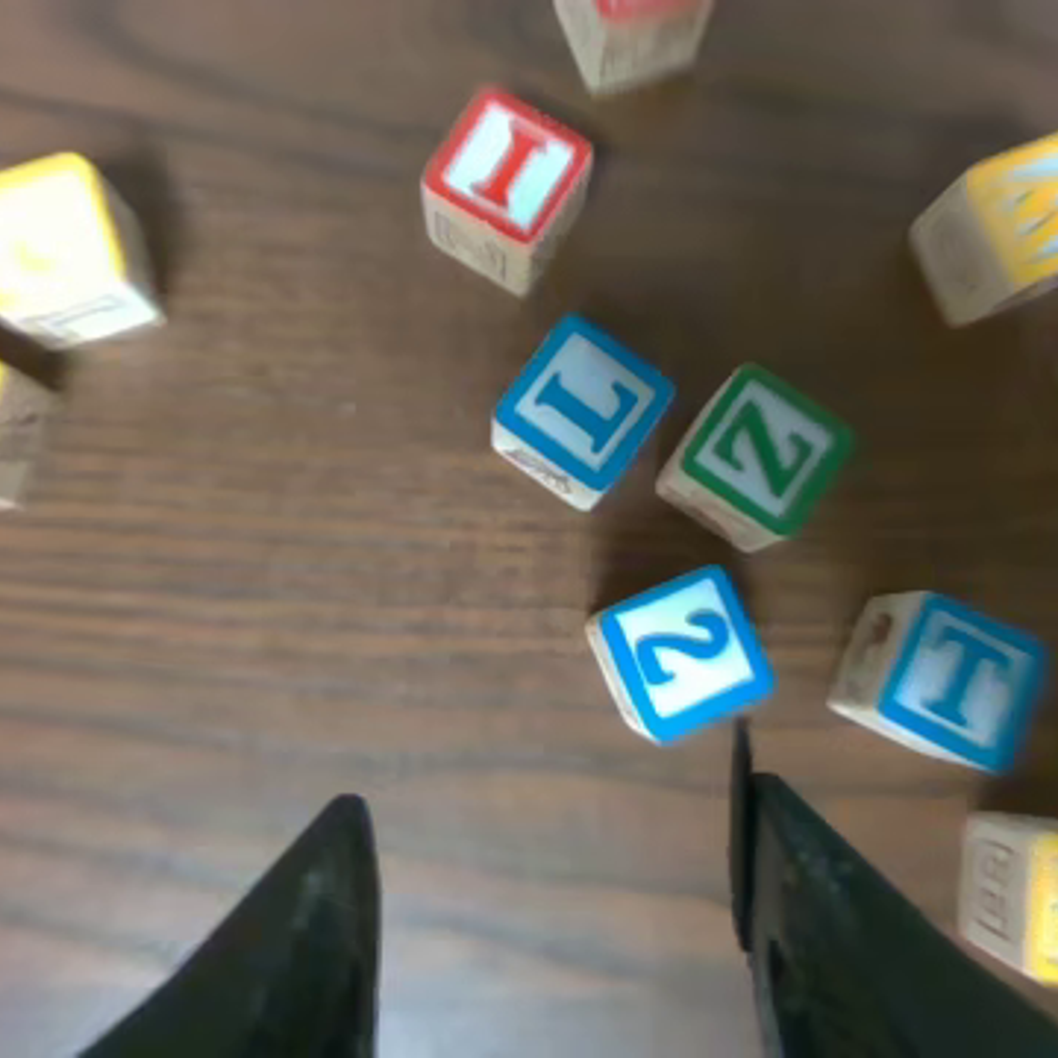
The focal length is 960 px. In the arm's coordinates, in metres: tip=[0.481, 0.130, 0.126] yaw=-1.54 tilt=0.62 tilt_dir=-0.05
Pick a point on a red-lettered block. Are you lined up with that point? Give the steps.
Red-lettered block: pixel (506, 174)
Spot straight below the gripper: (505, 775)
Error right in the picture ≈ -0.001 m
Error up in the picture ≈ 0.133 m
Picture right, in the arm's axes = (cos(yaw), sin(yaw)) = (cos(-1.54), sin(-1.54)) = (0.031, -1.000)
Picture up, in the arm's axes = (-sin(yaw), cos(yaw)) = (1.000, 0.031)
Move = error right · picture right + error up · picture up = -0.001 · (0.031, -1.000) + 0.133 · (1.000, 0.031) = (0.133, 0.005) m
Target = tip + move = (0.481, 0.130) + (0.133, 0.005) = (0.614, 0.135) m
Distance to move = √(0.133² + 0.005²) = 0.133 m
Lined up (within 0.02 m)? 0.133 ≥ 0.02, so no
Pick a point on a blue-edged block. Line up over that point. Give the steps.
Blue-edged block: pixel (683, 662)
Spot straight below the gripper: (505, 775)
Error right in the picture ≈ 0.037 m
Error up in the picture ≈ 0.025 m
Picture right, in the arm's axes = (cos(yaw), sin(yaw)) = (cos(-1.54), sin(-1.54)) = (0.031, -1.000)
Picture up, in the arm's axes = (-sin(yaw), cos(yaw)) = (1.000, 0.031)
Move = error right · picture right + error up · picture up = 0.037 · (0.031, -1.000) + 0.025 · (1.000, 0.031) = (0.026, -0.036) m
Target = tip + move = (0.481, 0.130) + (0.026, -0.036) = (0.507, 0.094) m
Distance to move = √(0.026² + (-0.036)²) = 0.044 m
Lined up before moving (within 0.02 m)? 0.044 ≥ 0.02, so no
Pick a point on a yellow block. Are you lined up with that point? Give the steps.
Yellow block: pixel (1044, 195)
Spot straight below the gripper: (505, 775)
Error right in the picture ≈ 0.123 m
Error up in the picture ≈ 0.132 m
Picture right, in the arm's axes = (cos(yaw), sin(yaw)) = (cos(-1.54), sin(-1.54)) = (0.031, -1.000)
Picture up, in the arm's axes = (-sin(yaw), cos(yaw)) = (1.000, 0.031)
Move = error right · picture right + error up · picture up = 0.123 · (0.031, -1.000) + 0.132 · (1.000, 0.031) = (0.136, -0.119) m
Target = tip + move = (0.481, 0.130) + (0.136, -0.119) = (0.617, 0.011) m
Distance to move = √(0.136² + (-0.119)²) = 0.181 m
Lined up (within 0.02 m)? 0.181 ≥ 0.02, so no
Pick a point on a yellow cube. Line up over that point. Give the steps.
Yellow cube: pixel (51, 239)
Spot straight below the gripper: (505, 775)
Error right in the picture ≈ -0.101 m
Error up in the picture ≈ 0.115 m
Picture right, in the arm's axes = (cos(yaw), sin(yaw)) = (cos(-1.54), sin(-1.54)) = (0.031, -1.000)
Picture up, in the arm's axes = (-sin(yaw), cos(yaw)) = (1.000, 0.031)
Move = error right · picture right + error up · picture up = -0.101 · (0.031, -1.000) + 0.115 · (1.000, 0.031) = (0.112, 0.105) m
Target = tip + move = (0.481, 0.130) + (0.112, 0.105) = (0.593, 0.235) m
Distance to move = √(0.112² + 0.105²) = 0.154 m
Lined up before moving (within 0.02 m)? 0.154 ≥ 0.02, so no
